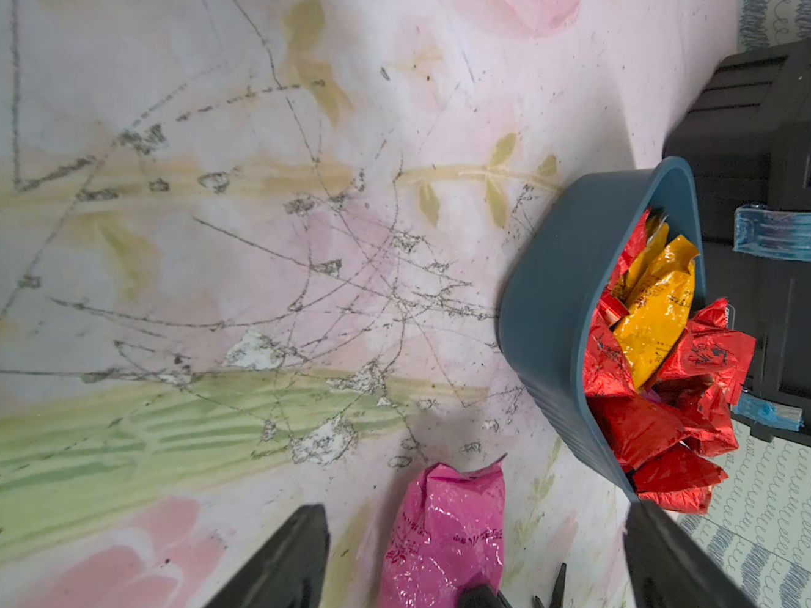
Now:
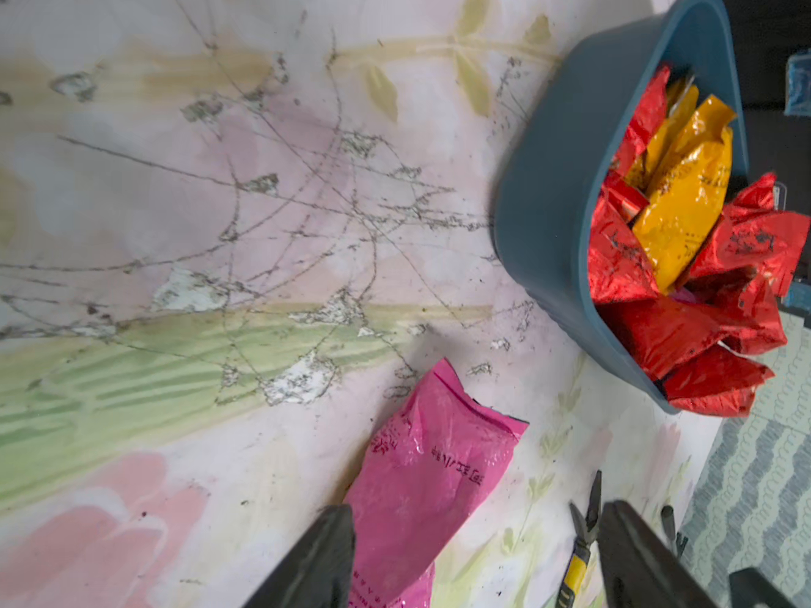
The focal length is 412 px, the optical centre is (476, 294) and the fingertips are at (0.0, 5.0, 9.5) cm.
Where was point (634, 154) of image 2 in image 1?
[619, 272]
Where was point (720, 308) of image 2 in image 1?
[682, 411]
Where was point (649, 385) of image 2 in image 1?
[620, 477]
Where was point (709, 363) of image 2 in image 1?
[673, 460]
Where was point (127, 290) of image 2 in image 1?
[208, 346]
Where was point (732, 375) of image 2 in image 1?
[693, 473]
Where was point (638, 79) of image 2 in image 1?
[630, 220]
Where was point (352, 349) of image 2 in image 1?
[370, 417]
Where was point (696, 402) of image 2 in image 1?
[661, 496]
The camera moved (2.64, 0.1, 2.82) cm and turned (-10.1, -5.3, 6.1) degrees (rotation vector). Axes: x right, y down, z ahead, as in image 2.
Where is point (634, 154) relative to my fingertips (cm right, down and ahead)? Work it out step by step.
Match in image 1: (619, 272)
Lens distortion: small
Corrected for the turn = (619, 272) rotated by (10.1, 5.3, -6.1) degrees = (661, 177)
Disparity in x = 661 − 634 = 27 px
Pixels from centre = 661 − 476 = 185 px
Depth = (focal length × move right − pixels from centre × move ahead) / disparity = (412 × 2.64 − 185 × 2.82) / 27 = (1087.68 − 521.7) / 27 = 565.98 / 27 = 21.0 cm
Right of the camera ≈ 8.1 cm
Down from the camera ≈ -6.7 cm
From the fingertips = (right, down, depth) − fingertips = (8.1, -6.7, 21.0) − (0.0, 5.0, 9.5) = (8.1, -11.7, 11.5) cm
Between the fingers? no
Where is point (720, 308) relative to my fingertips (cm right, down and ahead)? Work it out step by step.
Match in image 1: (682, 411)
Lens distortion: small
Corrected for the turn = (682, 411) rotated by (10.1, 5.3, -6.1) degrees = (733, 315)
Disparity in x = 733 − 720 = 13 px
Pixels from centre = 733 − 476 = 257 px
Depth = (focal length × move right − pixels from centre × move ahead) / disparity = (412 × 2.64 − 257 × 2.82) / 13 = (1087.68 − 724.74) / 13 = 362.94 / 13 = 27.9 cm
Right of the camera = (x − centre x) × depth / focal length = (720 − 476) × 27.9 / 412 = 16.5 cm
Down from the camera = (y − centre y) × depth / focal length = (308 − 294) × 27.9 / 412 = 0.9 cm
From the fingertips = (right, down, depth) − fingertips = (16.5, 0.9, 27.9) − (0.0, 5.0, 9.5) = (16.5, -4.1, 18.4) cm
Between the fingers? no
